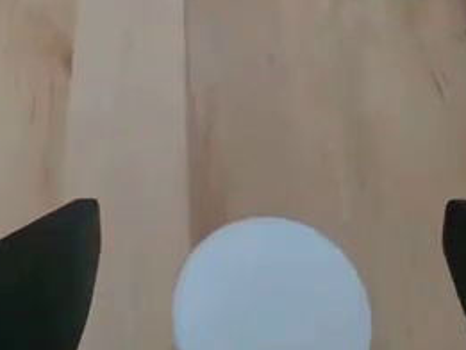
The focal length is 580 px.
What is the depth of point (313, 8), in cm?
26.1
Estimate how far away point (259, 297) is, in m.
0.127
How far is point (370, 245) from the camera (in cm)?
20.6
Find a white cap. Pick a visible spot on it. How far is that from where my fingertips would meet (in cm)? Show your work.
Where the fingertips would meet: at (279, 220), depth ≈ 10.9 cm
White cap: at (272, 320), depth ≈ 12.5 cm
Ahead = object depth − fingertip depth = 12.5 − 10.9 = 1.6 cm
Right of the fingertips ≈ 0.0 cm
Down from the fingertips ≈ 2.5 cm
Straight-line distance = √(ahead² + right² + down²) = √(1.6² + 0.0² + 2.5²) = 3.0 cm
